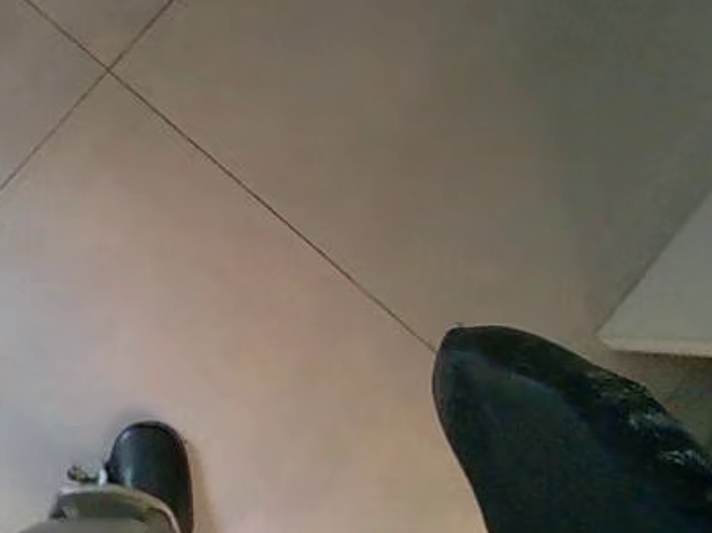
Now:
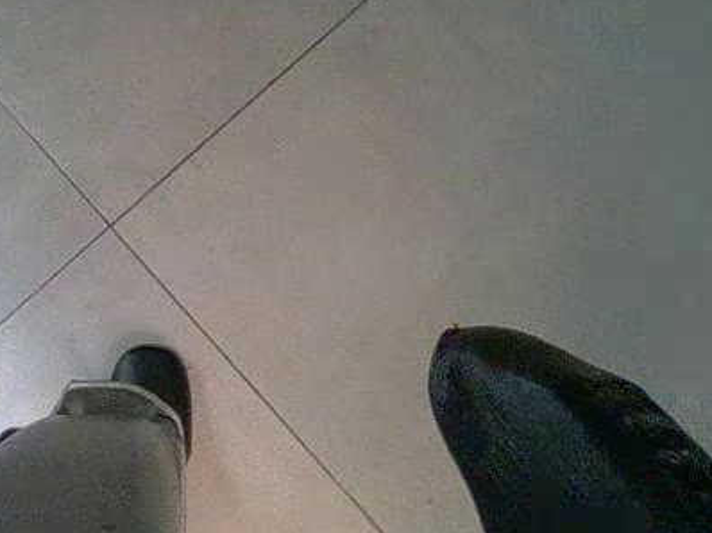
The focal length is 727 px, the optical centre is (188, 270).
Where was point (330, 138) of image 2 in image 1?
out of view
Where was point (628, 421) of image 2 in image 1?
on the gripper
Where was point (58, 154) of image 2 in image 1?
[49, 8]
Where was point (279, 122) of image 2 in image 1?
out of view
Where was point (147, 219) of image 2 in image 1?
[143, 59]
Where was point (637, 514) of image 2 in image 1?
on the gripper
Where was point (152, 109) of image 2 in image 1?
out of view
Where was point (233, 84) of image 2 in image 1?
out of view
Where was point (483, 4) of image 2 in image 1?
out of view
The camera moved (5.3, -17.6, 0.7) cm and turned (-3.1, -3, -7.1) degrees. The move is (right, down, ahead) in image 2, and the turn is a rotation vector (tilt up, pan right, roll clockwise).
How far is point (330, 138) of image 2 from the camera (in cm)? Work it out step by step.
Same point in image 1: out of view, so can't triangulate
Estimated depth ~ 60.5 cm
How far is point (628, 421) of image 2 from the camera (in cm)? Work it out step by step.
Same point in image 1: it moves with the camera, so can't triangulate
Estimated depth ~ 6.8 cm
